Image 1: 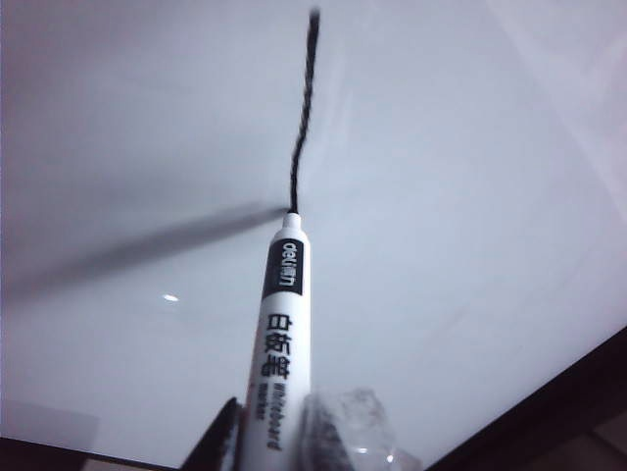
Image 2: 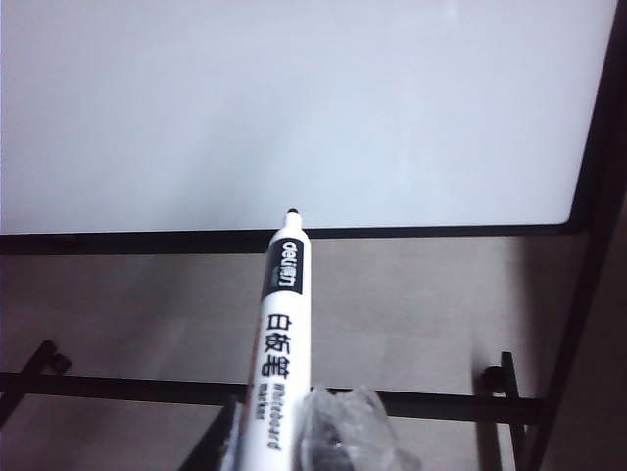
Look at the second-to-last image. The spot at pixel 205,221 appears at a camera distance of 20 centimetres.
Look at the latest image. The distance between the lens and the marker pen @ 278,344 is 10 centimetres.
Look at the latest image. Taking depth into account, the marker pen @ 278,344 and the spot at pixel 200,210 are 44 centimetres apart.
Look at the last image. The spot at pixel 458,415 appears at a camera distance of 69 centimetres.
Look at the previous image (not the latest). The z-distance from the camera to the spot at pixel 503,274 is 20 centimetres.
